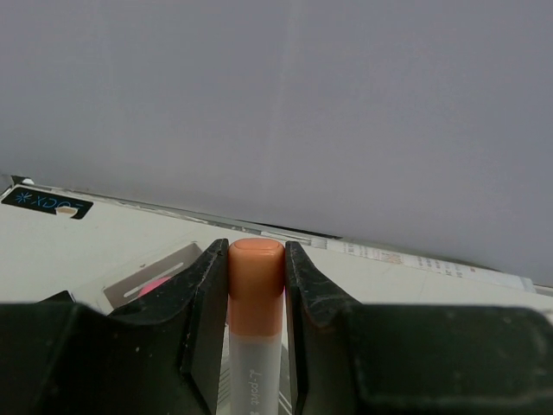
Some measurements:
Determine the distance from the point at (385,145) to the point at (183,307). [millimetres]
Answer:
Approx. 357 mm
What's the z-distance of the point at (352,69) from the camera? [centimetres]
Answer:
Approx. 33.0 cm
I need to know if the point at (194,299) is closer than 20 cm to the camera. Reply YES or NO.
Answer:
YES
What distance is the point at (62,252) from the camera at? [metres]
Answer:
Approx. 0.398 m
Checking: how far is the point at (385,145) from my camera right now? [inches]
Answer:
Approx. 15.2 in
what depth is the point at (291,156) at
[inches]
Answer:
Approx. 16.3 in
